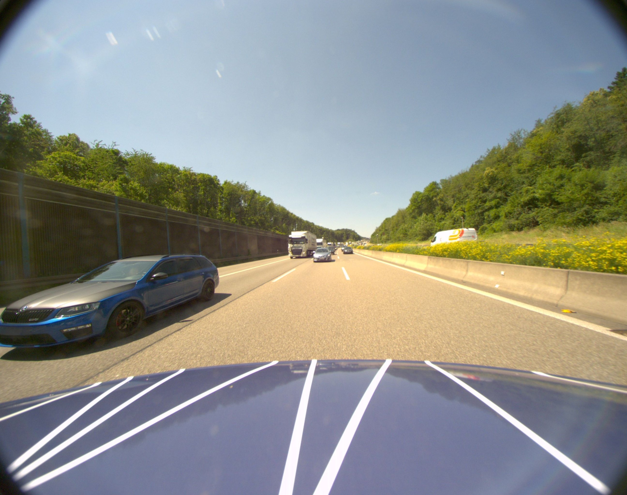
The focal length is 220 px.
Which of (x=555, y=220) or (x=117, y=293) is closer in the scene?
(x=117, y=293)

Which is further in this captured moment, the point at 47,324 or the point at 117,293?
the point at 117,293

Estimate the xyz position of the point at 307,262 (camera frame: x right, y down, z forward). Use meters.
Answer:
(-0.82, 1.32, 24.16)

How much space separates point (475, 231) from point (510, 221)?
26226mm

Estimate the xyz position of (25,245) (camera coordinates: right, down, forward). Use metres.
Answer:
(-11.95, -0.17, 9.08)

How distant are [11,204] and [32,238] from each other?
1405mm

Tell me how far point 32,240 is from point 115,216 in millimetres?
3951

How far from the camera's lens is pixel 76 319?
3539 millimetres

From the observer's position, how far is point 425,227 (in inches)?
3016

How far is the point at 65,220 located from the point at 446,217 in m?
84.3

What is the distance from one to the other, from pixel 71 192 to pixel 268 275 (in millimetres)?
10536

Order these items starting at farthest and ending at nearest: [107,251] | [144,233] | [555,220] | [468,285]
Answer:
[555,220] > [144,233] > [107,251] > [468,285]

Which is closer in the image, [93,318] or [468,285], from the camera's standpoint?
[93,318]

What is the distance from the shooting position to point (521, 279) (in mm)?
5980

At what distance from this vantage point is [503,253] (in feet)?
25.8

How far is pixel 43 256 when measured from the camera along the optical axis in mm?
9566

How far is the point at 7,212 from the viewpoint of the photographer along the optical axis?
28.2 ft

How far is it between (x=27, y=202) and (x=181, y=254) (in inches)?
369

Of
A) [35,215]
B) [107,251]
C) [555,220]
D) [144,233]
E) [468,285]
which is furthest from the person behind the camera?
[555,220]

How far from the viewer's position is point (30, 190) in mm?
9374

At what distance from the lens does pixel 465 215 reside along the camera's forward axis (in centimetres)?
6149

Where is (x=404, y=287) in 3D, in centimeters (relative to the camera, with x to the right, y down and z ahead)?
(343, 142, 844)

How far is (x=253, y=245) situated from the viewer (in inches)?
1353
